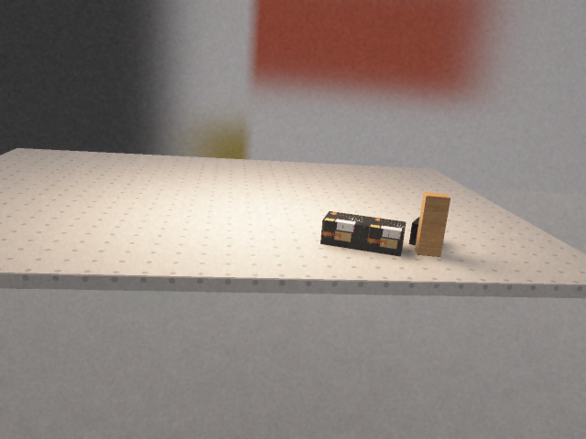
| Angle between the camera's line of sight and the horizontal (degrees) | 17 |
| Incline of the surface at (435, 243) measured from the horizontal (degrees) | 90 |
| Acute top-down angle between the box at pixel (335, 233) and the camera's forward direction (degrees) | 76 |
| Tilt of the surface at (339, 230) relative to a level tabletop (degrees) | 90 |
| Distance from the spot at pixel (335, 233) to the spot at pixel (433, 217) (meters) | 0.21 |
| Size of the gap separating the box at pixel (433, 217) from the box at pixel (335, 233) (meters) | 0.03 |
